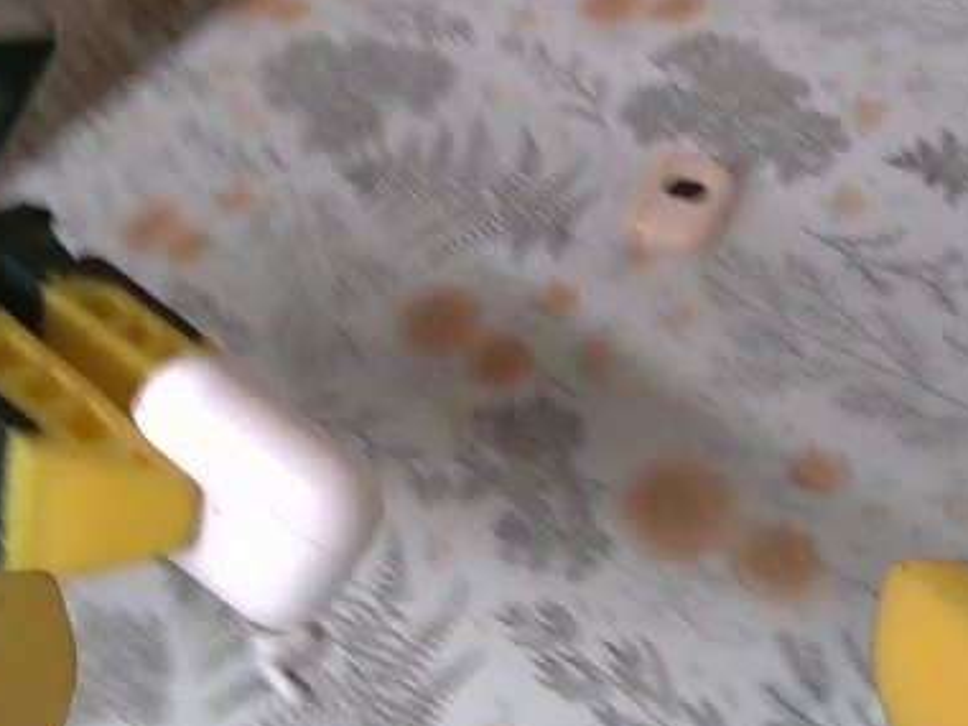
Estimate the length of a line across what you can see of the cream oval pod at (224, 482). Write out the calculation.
Actual size ≈ 5.6 cm
Edge pixels: (133, 418), (349, 571)
Apparent size = √((349 - 133)² + (571 - 418)²) = 265 px
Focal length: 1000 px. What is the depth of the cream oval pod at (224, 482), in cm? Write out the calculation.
Distance = focal length · actual size / apparent size = 1000 · 5.6 / 265 = 21.1 cm
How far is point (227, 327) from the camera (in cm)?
51.3
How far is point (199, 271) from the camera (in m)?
0.55
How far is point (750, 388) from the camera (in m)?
0.40
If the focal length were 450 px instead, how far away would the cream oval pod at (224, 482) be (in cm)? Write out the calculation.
Distance = focal length · actual size / apparent size = 450 · 5.6 / 265 = 9.5 cm
